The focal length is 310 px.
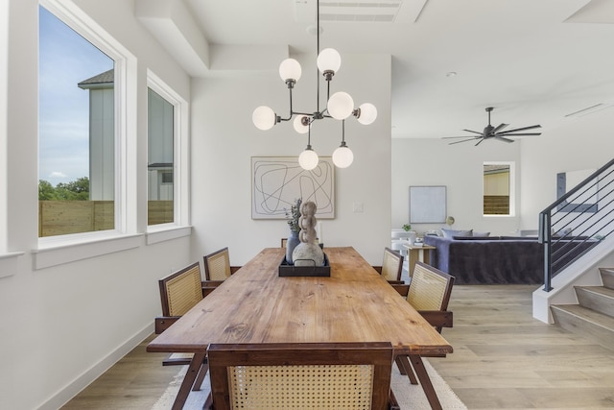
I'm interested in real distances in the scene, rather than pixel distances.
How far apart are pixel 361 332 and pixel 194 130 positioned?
318cm

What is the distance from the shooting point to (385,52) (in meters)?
3.37

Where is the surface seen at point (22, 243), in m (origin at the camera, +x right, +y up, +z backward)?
(-1.39, -0.19, -1.51)

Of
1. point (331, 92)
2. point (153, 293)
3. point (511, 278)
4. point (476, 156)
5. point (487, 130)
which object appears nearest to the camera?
point (153, 293)

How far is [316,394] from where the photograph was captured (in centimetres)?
80

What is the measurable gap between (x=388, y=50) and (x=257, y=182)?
6.63 feet

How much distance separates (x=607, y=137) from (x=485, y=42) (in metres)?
4.05

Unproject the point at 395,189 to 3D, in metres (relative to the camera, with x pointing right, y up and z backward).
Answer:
(2.16, 0.37, -7.52)

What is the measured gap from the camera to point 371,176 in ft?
11.4

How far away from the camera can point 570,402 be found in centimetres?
178

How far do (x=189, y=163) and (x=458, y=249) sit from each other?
376 centimetres

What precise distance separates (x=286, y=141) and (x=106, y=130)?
68.9 inches

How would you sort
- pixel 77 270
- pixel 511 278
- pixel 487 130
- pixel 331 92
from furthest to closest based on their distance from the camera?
pixel 487 130, pixel 511 278, pixel 331 92, pixel 77 270

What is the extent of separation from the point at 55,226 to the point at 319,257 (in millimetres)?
1599

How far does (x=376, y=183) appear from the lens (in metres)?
3.48

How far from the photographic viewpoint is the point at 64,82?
1944 mm

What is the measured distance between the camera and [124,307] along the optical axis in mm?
2336

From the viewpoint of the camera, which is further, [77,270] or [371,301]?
[77,270]

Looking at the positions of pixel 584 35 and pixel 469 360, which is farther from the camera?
pixel 584 35

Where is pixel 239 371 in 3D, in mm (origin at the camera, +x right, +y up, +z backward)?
(-175, -429, -797)

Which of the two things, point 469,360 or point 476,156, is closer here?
point 469,360

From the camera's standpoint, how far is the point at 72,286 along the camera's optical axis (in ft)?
6.02

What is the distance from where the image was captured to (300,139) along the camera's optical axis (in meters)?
3.50
